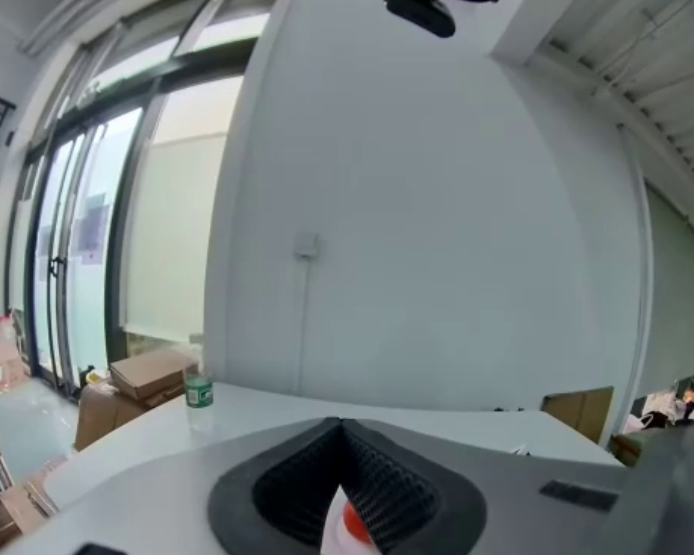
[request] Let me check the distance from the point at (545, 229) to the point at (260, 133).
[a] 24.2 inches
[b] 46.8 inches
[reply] b
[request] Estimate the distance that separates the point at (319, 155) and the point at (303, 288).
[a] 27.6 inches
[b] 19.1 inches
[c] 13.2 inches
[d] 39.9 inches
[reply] b
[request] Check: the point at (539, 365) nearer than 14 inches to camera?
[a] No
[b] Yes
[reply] a
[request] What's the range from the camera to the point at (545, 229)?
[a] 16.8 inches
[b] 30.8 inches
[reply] b
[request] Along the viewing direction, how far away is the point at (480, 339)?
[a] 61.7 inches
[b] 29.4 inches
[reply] b
